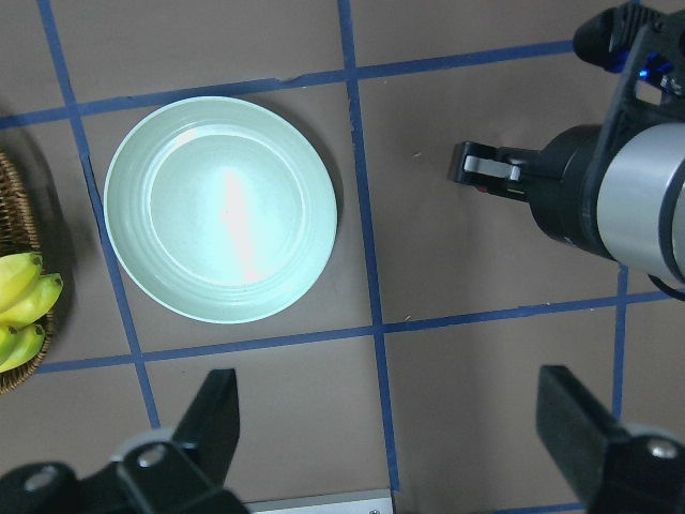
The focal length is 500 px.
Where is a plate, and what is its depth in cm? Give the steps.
Pixel: (222, 214)
Edge pixels: (104, 209), (335, 209)
Size in pixels = 335 - 104 = 231 px
Actual size ≈ 19.7 cm
Depth = focal length * actual size / size in pixels = 500 * 19.7 / 231 = 42.6 cm
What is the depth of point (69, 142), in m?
0.432
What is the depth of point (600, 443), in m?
0.108
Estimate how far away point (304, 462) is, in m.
0.535
